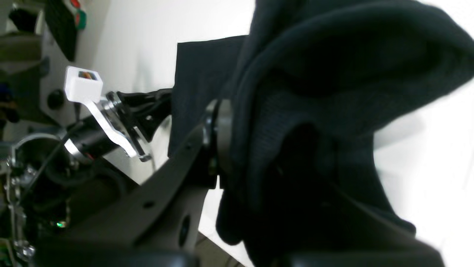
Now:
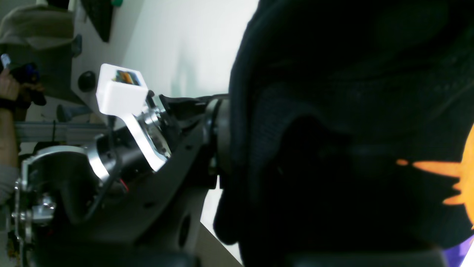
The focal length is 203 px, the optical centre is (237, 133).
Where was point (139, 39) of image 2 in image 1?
[102, 55]
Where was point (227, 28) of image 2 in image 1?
[167, 41]
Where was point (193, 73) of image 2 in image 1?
[148, 77]
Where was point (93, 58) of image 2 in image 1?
[62, 76]
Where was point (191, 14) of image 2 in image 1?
[141, 32]
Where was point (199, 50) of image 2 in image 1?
[150, 59]
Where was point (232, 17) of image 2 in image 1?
[170, 32]
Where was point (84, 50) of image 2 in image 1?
[52, 70]
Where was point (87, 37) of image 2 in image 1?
[54, 58]
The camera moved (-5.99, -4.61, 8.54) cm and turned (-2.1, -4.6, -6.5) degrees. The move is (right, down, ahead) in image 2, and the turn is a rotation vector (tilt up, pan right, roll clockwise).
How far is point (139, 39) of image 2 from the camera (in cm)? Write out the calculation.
Same point in image 1: (102, 55)
Lens distortion: small
With the camera's turn undone = (102, 55) rotated by (2.1, 4.6, 6.5) degrees = (132, 37)
Shift in x = 132 - 139 = -7 px, too small to triangulate
Estimated depth ≈ 44.4 cm
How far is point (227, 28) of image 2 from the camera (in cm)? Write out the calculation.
Same point in image 1: (167, 41)
Lens distortion: small
With the camera's turn undone = (167, 41) rotated by (2.1, 4.6, 6.5) degrees = (195, 28)
Shift in x = 195 - 227 = -32 px
Pixels from centre = 195 - 237 = -42 px
Depth = (focal length * move right - pixels from centre * move ahead) / shift = (203 * (-5.99) - (-42) * 8.54) / (-32) = (-1215.97 - (-358.68)) / (-32) = -857.29 / (-32) = 26.8 cm
